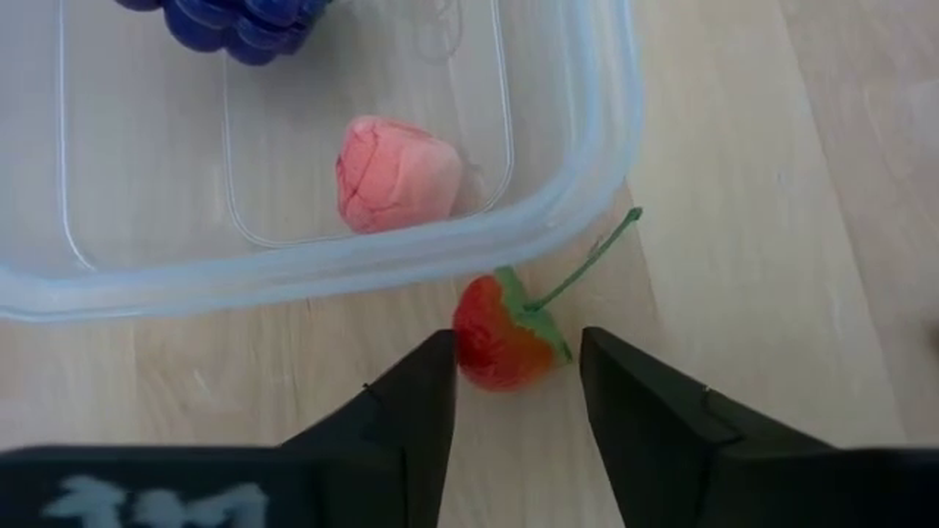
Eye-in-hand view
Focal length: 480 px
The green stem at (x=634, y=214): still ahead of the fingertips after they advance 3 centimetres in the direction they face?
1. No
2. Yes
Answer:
1.
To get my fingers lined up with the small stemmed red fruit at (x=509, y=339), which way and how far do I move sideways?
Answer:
left: 0.2 centimetres
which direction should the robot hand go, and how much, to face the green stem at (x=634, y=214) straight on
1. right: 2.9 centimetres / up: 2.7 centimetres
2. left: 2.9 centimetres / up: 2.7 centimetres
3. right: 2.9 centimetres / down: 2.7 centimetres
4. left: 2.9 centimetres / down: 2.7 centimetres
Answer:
1.
